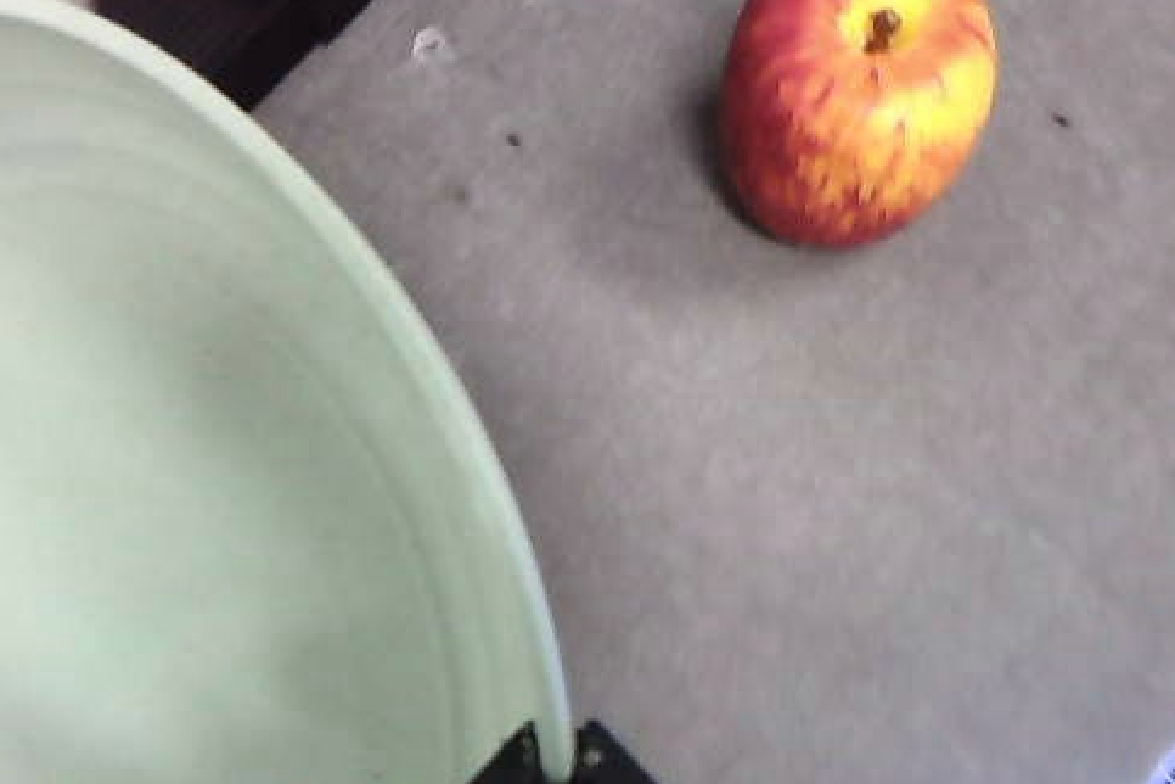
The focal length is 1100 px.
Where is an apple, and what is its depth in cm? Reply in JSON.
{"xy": [859, 96], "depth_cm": 28.6}
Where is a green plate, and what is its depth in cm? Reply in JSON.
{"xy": [83, 512], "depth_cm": 17.6}
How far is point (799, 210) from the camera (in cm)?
30.9
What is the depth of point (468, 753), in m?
0.150
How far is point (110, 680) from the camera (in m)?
0.182
